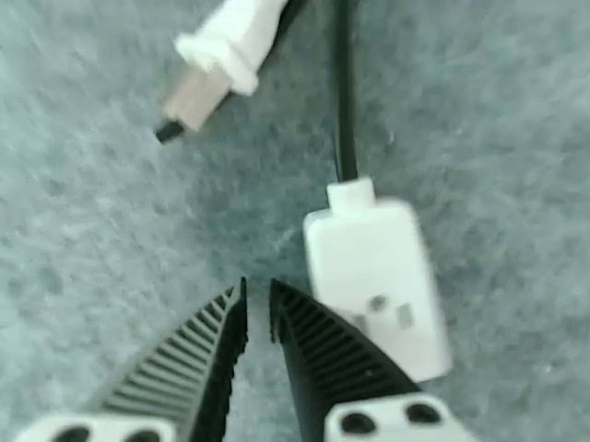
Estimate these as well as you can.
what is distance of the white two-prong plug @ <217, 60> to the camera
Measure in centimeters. 8.6 cm, roughly.
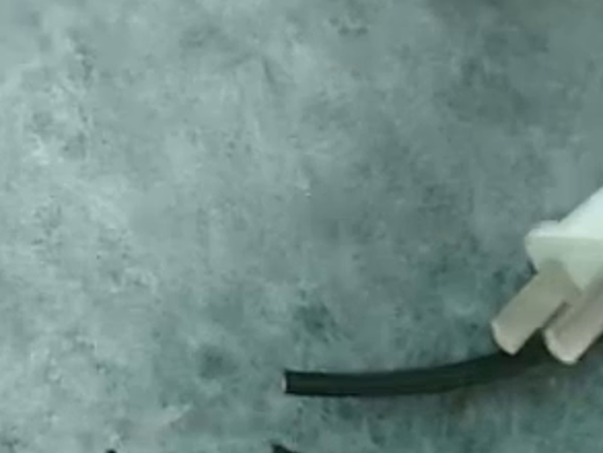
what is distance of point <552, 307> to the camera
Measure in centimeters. 13.0 cm, roughly.
